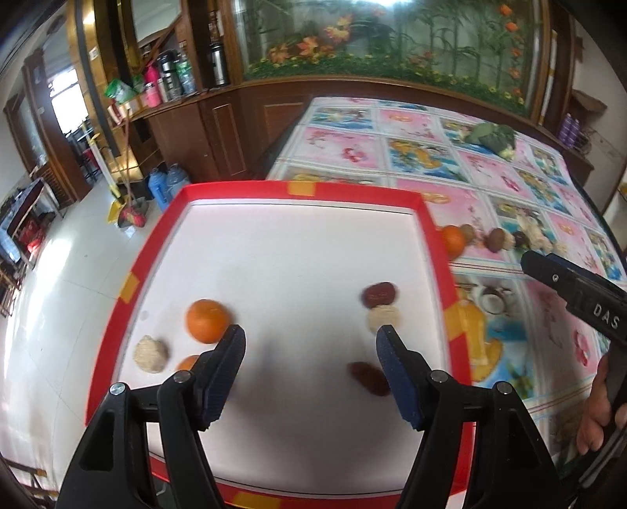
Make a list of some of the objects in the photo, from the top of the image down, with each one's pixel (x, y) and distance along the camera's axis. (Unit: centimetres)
- pink bottle: [153, 97]; 100.2 cm
- blue plastic bottle: [176, 178]; 123.7 cm
- blue plastic bottle: [157, 185]; 125.6 cm
- broom: [128, 213]; 142.9 cm
- beige round nut: [469, 232]; 20.7 cm
- orange fruit: [453, 237]; 18.9 cm
- beige round nut: [509, 243]; 20.3 cm
- white board with red border: [291, 263]; 20.0 cm
- beige round nut: [378, 316]; 15.7 cm
- orange fruit: [207, 321]; 14.0 cm
- beige round nut: [151, 355]; 13.1 cm
- orange fruit: [187, 364]; 12.8 cm

